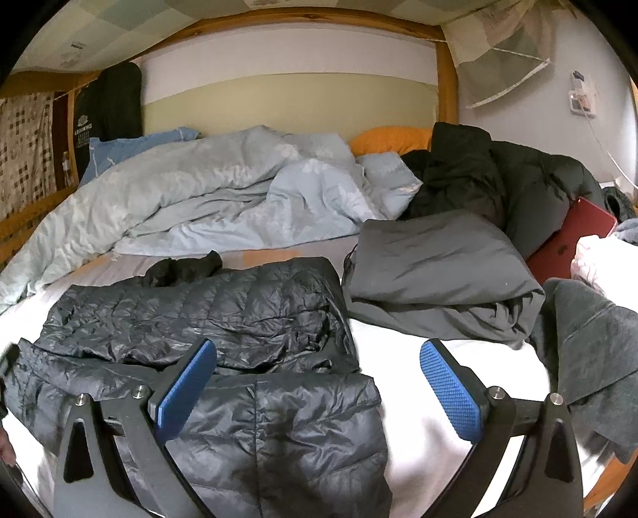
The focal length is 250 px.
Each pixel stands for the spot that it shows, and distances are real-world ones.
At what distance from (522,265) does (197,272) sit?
48.8 centimetres

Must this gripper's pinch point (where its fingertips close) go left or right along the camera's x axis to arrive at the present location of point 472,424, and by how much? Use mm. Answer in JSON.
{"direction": "right", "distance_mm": 49}

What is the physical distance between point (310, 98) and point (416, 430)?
1.14 meters

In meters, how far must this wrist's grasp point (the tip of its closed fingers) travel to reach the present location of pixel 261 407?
0.09

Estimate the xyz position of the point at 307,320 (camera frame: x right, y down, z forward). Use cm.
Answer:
(-1.2, 5.5, 25.7)

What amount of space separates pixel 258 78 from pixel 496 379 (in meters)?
1.22

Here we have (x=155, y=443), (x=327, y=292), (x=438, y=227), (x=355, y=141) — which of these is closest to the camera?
(x=155, y=443)

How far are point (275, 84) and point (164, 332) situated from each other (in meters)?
1.05

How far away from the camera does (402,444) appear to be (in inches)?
6.99

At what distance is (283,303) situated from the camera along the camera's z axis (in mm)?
280

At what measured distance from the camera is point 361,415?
0.15m

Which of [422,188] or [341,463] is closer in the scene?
[341,463]

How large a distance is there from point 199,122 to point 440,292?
1131mm

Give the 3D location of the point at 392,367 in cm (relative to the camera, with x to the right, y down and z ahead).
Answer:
(8.6, 11.5, 25.9)

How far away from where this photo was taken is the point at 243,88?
819 millimetres

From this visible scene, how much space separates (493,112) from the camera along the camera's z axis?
0.61 metres

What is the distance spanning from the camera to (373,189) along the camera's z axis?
2.194ft

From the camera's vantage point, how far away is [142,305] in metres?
0.30

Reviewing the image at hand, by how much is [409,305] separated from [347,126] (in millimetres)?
942

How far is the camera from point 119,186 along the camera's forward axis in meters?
0.57

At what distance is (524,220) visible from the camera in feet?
1.25

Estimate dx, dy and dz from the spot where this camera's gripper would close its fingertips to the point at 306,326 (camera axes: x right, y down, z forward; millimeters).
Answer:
(-14, 24, 123)

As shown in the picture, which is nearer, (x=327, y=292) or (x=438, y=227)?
(x=327, y=292)

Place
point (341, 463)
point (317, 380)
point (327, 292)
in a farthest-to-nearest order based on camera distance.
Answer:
1. point (327, 292)
2. point (317, 380)
3. point (341, 463)

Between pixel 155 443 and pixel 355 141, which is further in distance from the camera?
pixel 355 141

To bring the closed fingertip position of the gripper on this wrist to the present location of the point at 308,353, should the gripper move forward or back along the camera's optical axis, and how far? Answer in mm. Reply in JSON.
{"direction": "forward", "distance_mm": 89}

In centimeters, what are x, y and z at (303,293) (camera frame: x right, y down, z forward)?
(-1.7, 2.9, 27.9)
